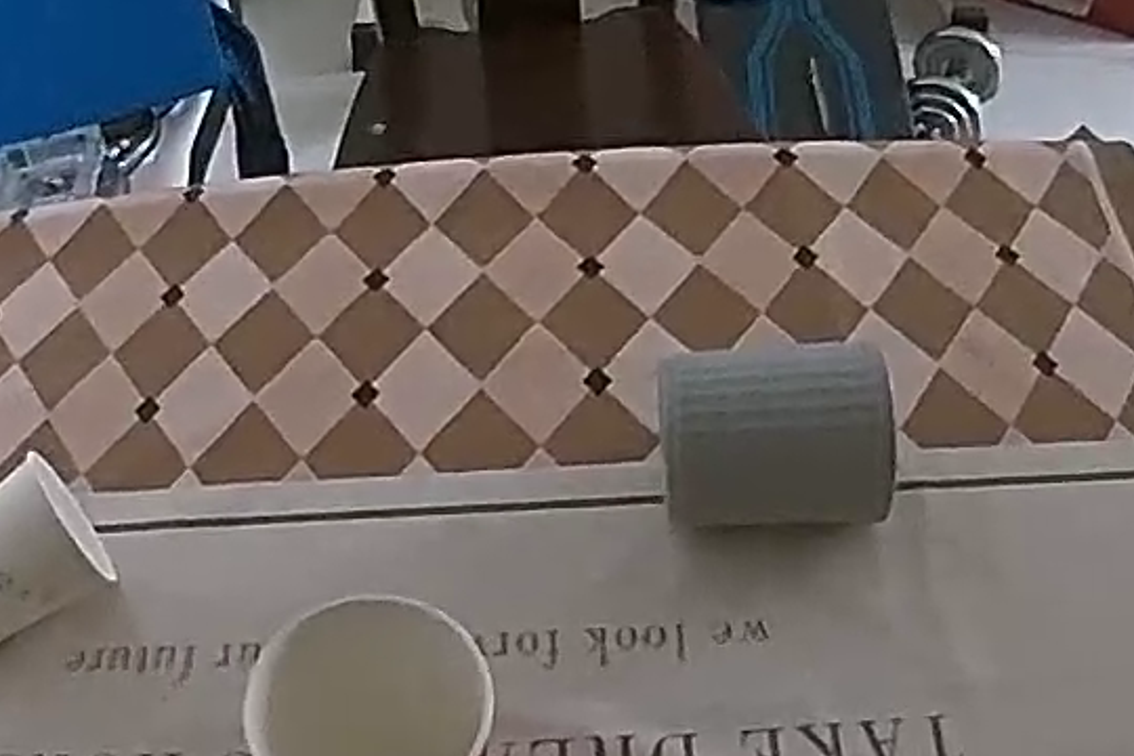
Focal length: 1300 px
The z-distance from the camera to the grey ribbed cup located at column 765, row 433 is 56.7 centimeters.
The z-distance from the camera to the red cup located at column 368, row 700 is 47.5 centimeters.
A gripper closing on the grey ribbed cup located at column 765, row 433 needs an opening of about 10.4 centimeters.
